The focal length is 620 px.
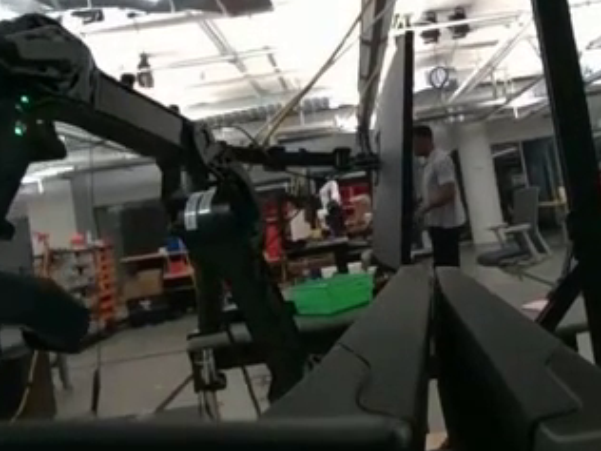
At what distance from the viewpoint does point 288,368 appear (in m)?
0.696

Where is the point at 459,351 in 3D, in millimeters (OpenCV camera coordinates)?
(21, 17, 82)

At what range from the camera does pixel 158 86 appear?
17.598 feet

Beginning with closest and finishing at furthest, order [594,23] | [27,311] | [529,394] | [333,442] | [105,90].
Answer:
1. [333,442]
2. [529,394]
3. [27,311]
4. [105,90]
5. [594,23]

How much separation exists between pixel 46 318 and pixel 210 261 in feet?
0.939

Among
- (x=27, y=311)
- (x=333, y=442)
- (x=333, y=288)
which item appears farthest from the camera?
(x=333, y=288)

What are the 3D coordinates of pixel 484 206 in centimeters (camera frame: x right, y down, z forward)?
(156.1, -16.1, 510.2)

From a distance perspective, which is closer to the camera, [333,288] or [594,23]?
[333,288]

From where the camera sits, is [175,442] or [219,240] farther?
[219,240]

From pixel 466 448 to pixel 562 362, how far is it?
21 mm

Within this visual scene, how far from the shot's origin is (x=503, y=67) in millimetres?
5096

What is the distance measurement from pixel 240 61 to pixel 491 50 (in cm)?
216.7

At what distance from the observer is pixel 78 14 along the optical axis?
3.762 meters

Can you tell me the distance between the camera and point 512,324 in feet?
0.256

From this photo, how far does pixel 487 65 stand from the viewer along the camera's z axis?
5.114 meters

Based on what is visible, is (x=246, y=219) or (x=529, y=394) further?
(x=246, y=219)

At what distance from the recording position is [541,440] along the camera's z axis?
0.056m

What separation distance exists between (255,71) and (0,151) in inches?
200.84

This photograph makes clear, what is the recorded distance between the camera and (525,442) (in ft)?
0.196

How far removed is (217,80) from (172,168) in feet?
16.215

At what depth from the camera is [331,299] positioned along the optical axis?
1187 millimetres

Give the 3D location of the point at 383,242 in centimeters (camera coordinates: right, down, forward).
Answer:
(15.5, 3.1, 114.2)

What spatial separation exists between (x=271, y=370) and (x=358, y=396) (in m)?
0.660
